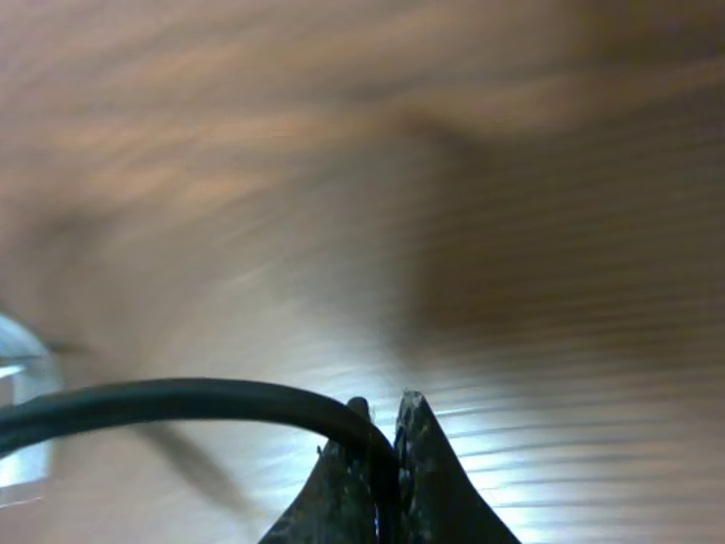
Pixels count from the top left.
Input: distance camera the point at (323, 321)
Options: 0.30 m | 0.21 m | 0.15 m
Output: 0.15 m
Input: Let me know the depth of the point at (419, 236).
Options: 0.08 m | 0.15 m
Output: 0.15 m
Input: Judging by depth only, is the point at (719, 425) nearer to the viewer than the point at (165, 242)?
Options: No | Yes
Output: Yes
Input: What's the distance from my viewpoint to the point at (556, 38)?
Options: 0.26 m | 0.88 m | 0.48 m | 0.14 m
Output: 0.14 m
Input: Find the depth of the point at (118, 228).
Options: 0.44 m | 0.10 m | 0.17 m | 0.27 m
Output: 0.17 m
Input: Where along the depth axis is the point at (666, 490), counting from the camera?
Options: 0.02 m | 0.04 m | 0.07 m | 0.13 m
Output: 0.13 m
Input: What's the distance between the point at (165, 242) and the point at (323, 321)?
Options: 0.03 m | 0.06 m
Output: 0.06 m
